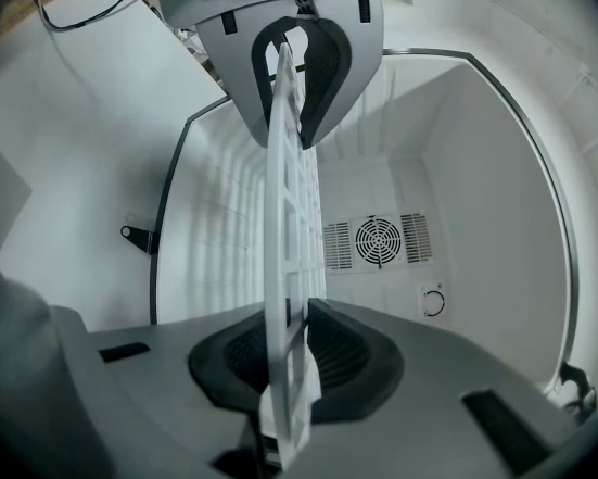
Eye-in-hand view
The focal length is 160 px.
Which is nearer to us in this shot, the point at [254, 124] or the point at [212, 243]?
The point at [254, 124].
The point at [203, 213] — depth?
23.0cm.
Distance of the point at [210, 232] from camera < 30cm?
Yes.
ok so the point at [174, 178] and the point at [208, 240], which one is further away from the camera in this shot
The point at [208, 240].
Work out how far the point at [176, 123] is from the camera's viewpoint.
22.4cm.
